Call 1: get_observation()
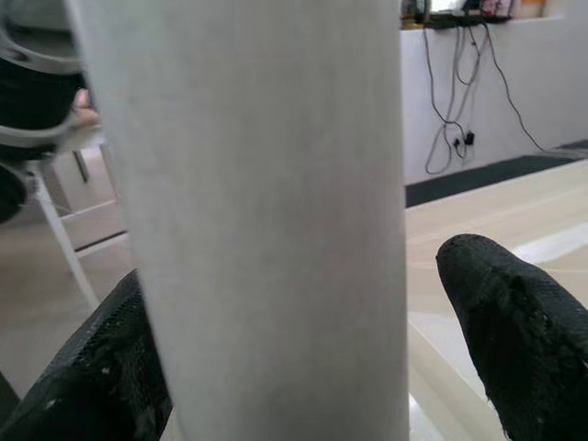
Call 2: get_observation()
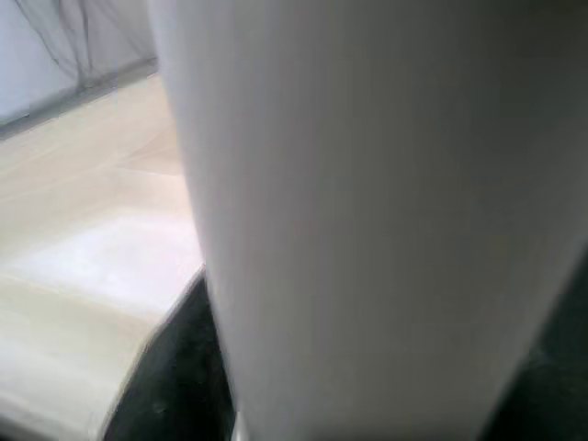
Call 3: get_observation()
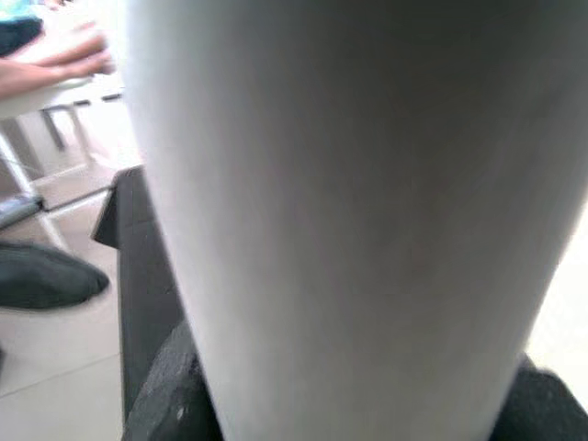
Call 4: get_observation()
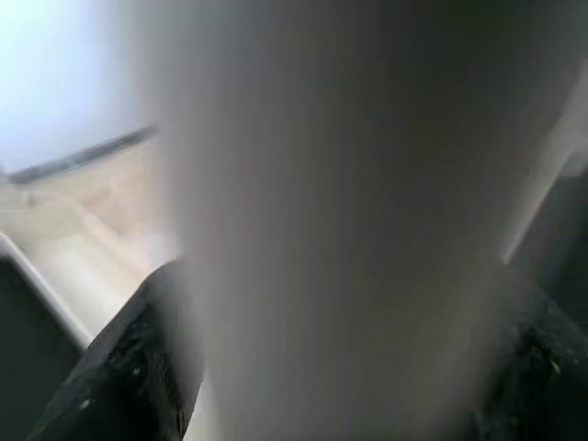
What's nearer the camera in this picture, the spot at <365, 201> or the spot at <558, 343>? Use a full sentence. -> Of the two, the spot at <365, 201> and the spot at <558, 343>, the one nearest the camera is the spot at <558, 343>.
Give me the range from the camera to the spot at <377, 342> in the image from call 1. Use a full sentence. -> Seen from the camera, the spot at <377, 342> in the image from call 1 lies at a depth of 6.6 cm.
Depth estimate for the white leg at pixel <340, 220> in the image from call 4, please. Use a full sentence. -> The camera is separated from the white leg at pixel <340, 220> in the image from call 4 by 8.7 cm.
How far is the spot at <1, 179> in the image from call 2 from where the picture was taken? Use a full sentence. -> From the look of it, the spot at <1, 179> in the image from call 2 is 28.1 cm from the camera.
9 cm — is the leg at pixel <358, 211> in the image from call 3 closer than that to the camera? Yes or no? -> Yes.
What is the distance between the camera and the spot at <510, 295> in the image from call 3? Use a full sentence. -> The camera is separated from the spot at <510, 295> in the image from call 3 by 5.2 cm.
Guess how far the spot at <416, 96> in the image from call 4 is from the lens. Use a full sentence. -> The spot at <416, 96> in the image from call 4 has a depth from the camera of 8.9 cm.
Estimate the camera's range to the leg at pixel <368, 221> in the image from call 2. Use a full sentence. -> The leg at pixel <368, 221> in the image from call 2 appears at a camera distance of 4.7 cm.
